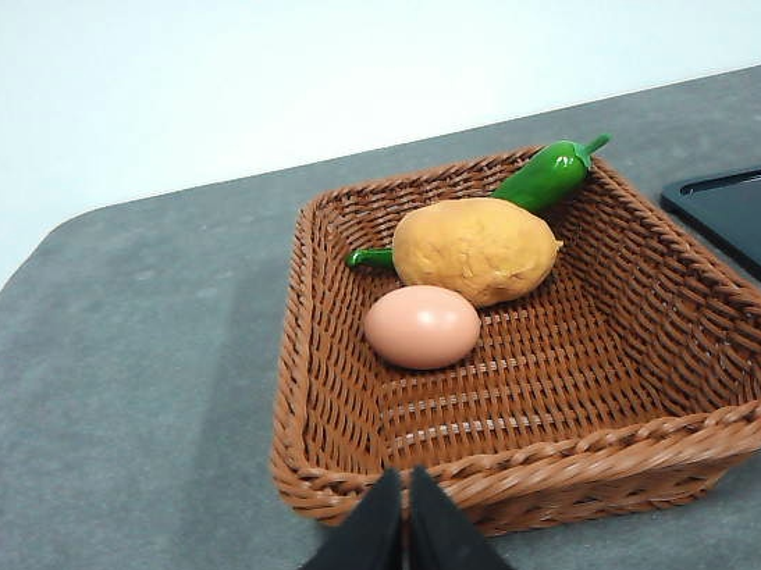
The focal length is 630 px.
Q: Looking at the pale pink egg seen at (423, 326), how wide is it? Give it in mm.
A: Something like 58 mm.
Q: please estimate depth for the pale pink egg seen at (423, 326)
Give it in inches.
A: 12.2 in.
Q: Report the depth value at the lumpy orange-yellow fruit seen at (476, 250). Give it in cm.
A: 33.9 cm.
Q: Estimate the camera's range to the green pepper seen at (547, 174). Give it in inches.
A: About 15.2 in from the camera.
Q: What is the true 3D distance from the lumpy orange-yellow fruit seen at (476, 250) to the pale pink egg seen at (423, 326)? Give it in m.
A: Roughly 0.057 m.
